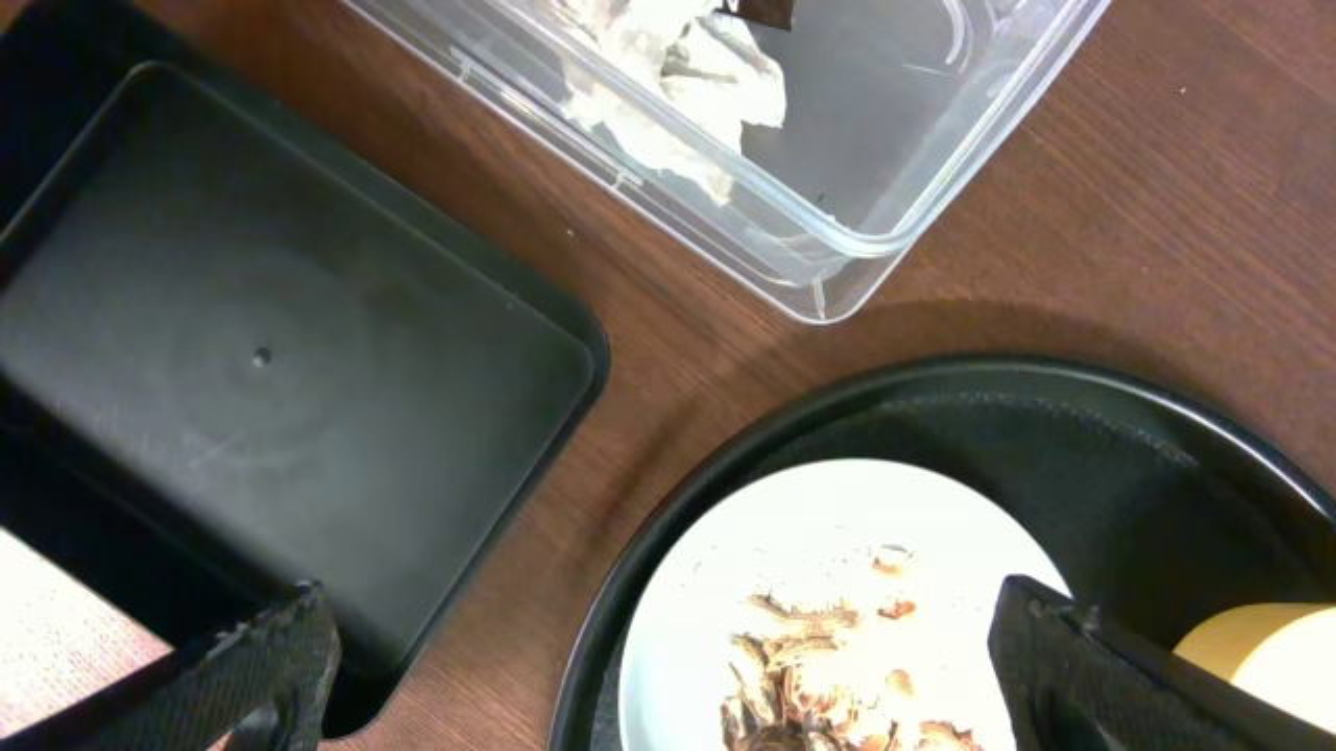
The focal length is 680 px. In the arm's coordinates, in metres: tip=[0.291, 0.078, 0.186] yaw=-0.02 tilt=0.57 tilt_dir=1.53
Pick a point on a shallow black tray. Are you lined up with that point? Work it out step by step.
Shallow black tray: at (1176, 518)
Spot straight below the gripper: (662, 509)
Offset right in the picture ≈ 0.223 m
Offset up in the picture ≈ -0.004 m
Picture right, in the arm's axes = (cos(yaw), sin(yaw)) = (cos(-0.02), sin(-0.02)) = (1.000, -0.020)
Picture up, in the arm's axes = (-sin(yaw), cos(yaw)) = (0.020, 1.000)
Move = offset right * picture right + offset up * picture up = 0.223 * (1.000, -0.020) + (-0.004) * (0.020, 1.000) = (0.223, -0.008) m
New position = tip + move = (0.291, 0.078) + (0.223, -0.008) = (0.514, 0.070) m
Distance to move = sqrt(0.223^2 + (-0.008)^2) = 0.223 m
Lined up (within 0.02 m)? 0.223 >= 0.02, so no
